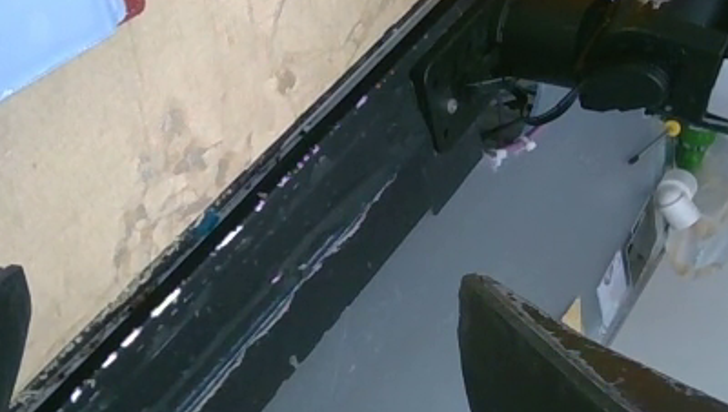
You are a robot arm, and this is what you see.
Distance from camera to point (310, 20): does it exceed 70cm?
No.
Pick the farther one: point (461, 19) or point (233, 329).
Point (461, 19).
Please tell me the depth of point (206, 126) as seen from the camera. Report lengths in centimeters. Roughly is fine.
36cm.
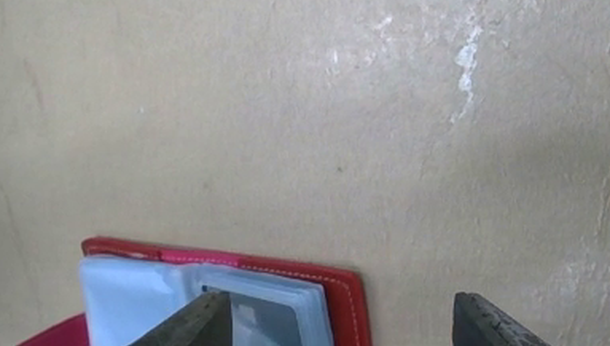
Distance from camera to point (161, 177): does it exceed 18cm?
Yes.
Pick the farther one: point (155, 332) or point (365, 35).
Point (365, 35).
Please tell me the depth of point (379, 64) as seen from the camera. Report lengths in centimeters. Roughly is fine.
22cm.
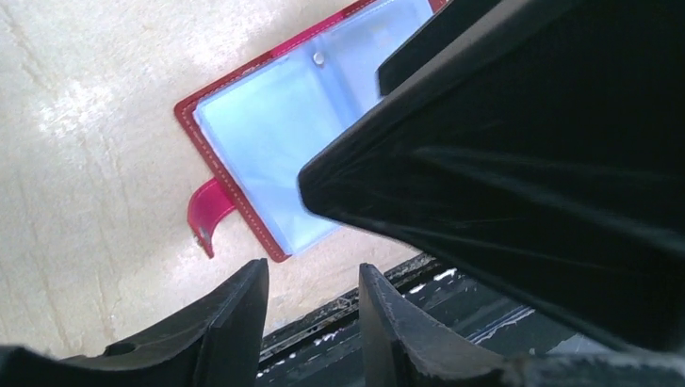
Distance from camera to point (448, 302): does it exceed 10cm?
Yes.
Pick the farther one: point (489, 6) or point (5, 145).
Point (5, 145).
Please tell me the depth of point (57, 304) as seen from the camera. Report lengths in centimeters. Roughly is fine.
21cm.
